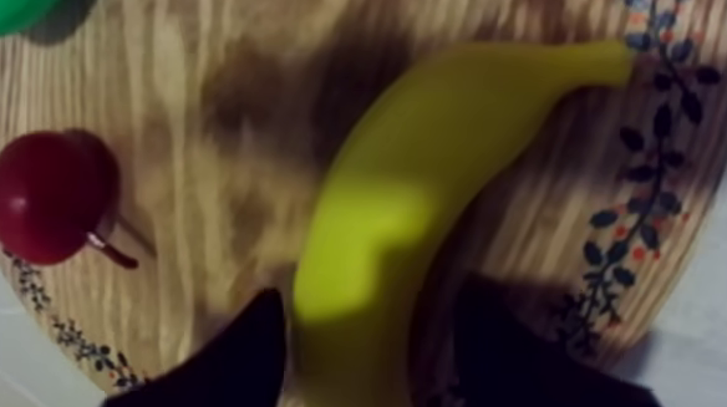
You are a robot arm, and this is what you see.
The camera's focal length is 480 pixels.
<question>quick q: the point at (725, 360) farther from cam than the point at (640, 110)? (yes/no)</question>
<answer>yes</answer>
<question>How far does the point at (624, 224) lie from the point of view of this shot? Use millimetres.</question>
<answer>124</answer>
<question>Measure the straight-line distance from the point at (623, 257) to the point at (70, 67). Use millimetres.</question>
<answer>213</answer>
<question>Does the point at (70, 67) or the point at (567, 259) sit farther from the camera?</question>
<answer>point at (70, 67)</answer>
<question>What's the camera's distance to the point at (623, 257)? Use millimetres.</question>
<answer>127</answer>
